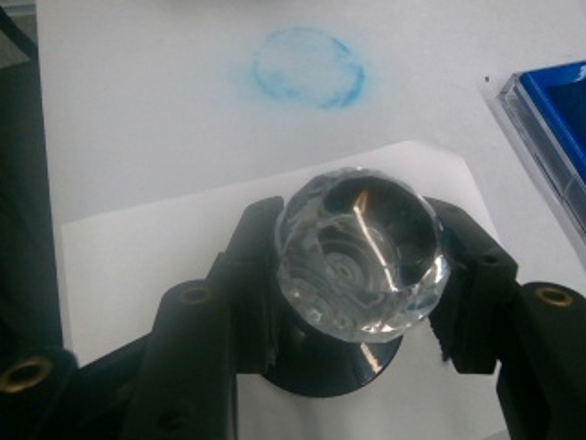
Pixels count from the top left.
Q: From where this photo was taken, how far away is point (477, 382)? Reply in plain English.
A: The range from the camera to point (477, 382) is 5.0 in.
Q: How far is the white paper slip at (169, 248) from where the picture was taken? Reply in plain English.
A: Measured from the camera, the white paper slip at (169, 248) is 5.4 in away.
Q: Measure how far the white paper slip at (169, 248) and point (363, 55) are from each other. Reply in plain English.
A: The direct distance between the white paper slip at (169, 248) and point (363, 55) works out to 4.7 in.
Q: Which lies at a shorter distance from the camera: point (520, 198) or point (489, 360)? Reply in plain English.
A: Between point (489, 360) and point (520, 198), the nearer to the camera turns out to be point (489, 360).
